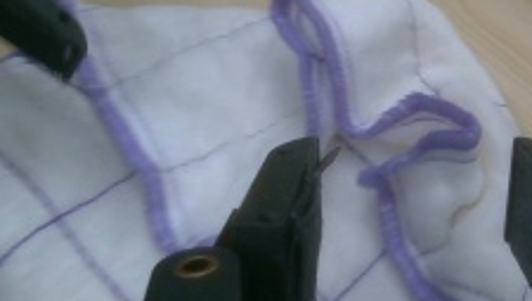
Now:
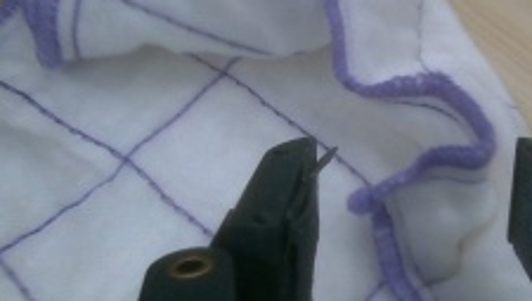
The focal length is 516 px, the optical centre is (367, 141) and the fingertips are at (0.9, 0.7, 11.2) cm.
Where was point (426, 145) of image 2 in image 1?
[425, 130]
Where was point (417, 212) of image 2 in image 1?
[416, 189]
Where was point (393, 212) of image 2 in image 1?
[396, 189]
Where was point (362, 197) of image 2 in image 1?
[370, 174]
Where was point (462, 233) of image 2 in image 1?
[453, 207]
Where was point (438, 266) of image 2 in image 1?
[432, 237]
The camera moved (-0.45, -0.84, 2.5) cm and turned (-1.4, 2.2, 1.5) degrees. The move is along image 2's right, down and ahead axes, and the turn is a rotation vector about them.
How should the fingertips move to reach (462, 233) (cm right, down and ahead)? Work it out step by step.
In image 1: (453, 207)
Lens distortion: small
Without the rotation = (453, 207) rotated by (1.4, -2.2, -1.5) degrees = (434, 192)
Shift in y = 192 - 233 = -41 px
Pixels from centre = 192 - 141 = 51 px
Depth = (focal length * move down - pixels from centre * move ahead) / shift = (516 * (-0.84) - 51 * 2.5) / (-41) = (-433.44 - 127.5) / (-41) = -560.94 / (-41) = 13.7 cm
Right of the camera = (x - centre x) * depth / focal length = (462 - 367) * 13.7 / 516 = 2.5 cm
Down from the camera = (y - centre y) * depth / focal length = (233 - 141) * 13.7 / 516 = 2.4 cm
Offset = (right, down, depth) - fingertips = (2.5, 2.4, 13.7) - (0.9, 0.7, 11.2) = (1.6, 1.7, 2.5) cm
If I closed now, would that point be between the fingertips? no
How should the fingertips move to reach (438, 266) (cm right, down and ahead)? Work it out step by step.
In image 1: (432, 237)
Lens distortion: small
Without the rotation = (432, 237) rotated by (1.4, -2.2, -1.5) degrees = (414, 222)
Shift in y = 222 - 266 = -44 px
Pixels from centre = 222 - 141 = 81 px
Depth = (focal length * move down - pixels from centre * move ahead) / shift = (516 * (-0.84) - 81 * 2.5) / (-44) = (-433.44 - 202.5) / (-44) = -635.94 / (-44) = 14.5 cm
Right of the camera = (x - centre x) * depth / focal length = (438 - 367) * 14.5 / 516 = 2.0 cm
Down from the camera = (y - centre y) * depth / focal length = (266 - 141) * 14.5 / 516 = 3.5 cm
Offset = (right, down, depth) - fingertips = (2.0, 3.5, 14.5) - (0.9, 0.7, 11.2) = (1.1, 2.8, 3.3) cm
If I closed now, would that point be between the fingertips? no
